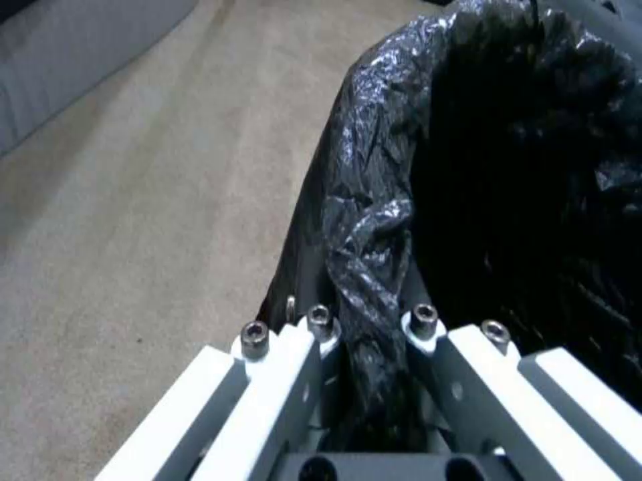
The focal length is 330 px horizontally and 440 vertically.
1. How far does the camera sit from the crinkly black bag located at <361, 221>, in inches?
~4.0 inches
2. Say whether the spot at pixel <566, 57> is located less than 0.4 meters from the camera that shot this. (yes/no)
yes
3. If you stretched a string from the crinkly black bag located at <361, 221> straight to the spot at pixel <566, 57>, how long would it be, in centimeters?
~13.6 centimeters
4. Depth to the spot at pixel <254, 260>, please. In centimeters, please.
~60.4 centimeters
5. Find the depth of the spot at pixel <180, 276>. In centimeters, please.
~55.4 centimeters
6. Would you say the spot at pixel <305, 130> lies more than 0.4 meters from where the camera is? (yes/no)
yes
